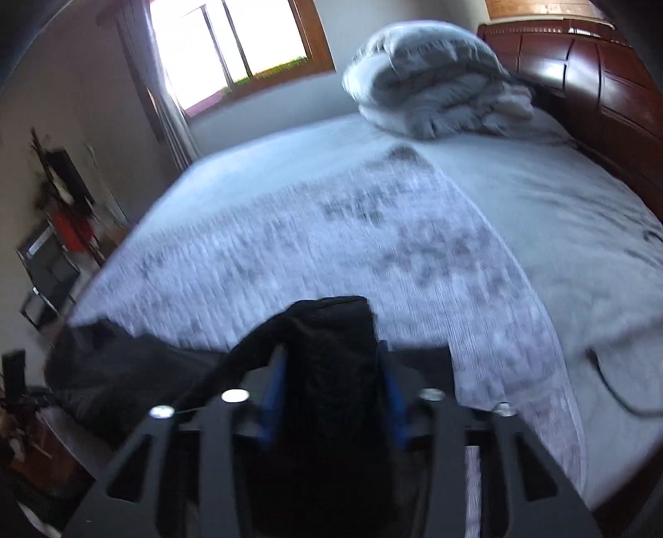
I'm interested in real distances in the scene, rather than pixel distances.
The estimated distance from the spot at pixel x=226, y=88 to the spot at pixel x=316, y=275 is 216.2cm.
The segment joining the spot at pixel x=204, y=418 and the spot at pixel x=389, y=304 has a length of 26.1cm.
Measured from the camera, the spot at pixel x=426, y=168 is 53.7cm away.
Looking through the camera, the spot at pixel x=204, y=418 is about 6.0cm away.
